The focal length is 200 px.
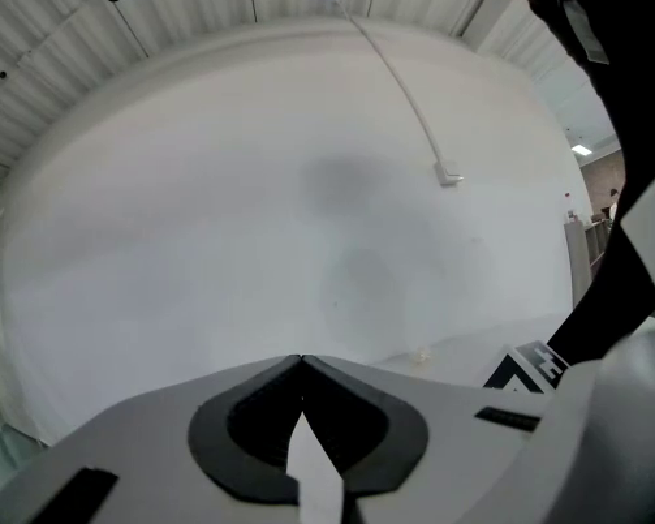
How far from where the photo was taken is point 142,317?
1.610 feet

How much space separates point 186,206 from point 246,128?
352mm

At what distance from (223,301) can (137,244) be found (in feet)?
1.296

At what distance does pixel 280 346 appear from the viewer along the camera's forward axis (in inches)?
21.90

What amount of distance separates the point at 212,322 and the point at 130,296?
0.343 m

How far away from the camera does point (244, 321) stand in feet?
1.788

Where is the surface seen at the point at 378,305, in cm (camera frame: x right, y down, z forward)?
(15.8, 13.5, 60.3)

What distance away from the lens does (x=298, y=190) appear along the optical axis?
1.946 feet

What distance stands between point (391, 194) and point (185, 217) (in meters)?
0.688

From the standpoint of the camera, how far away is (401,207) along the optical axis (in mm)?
636

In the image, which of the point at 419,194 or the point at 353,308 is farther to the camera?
the point at 419,194

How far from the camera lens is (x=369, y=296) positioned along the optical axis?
60.1cm

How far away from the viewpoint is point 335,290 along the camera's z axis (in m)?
0.588

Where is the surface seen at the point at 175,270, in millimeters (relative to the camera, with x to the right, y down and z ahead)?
(-486, 29, 522)

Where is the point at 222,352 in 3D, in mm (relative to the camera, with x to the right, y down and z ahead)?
(-323, 287, 529)

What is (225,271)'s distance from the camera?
546mm

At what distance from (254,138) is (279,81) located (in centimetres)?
31.9

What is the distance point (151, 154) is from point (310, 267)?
2.503 feet

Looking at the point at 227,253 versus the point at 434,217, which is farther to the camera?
the point at 434,217

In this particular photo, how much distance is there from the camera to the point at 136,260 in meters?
0.500

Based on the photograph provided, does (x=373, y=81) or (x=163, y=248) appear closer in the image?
(x=163, y=248)
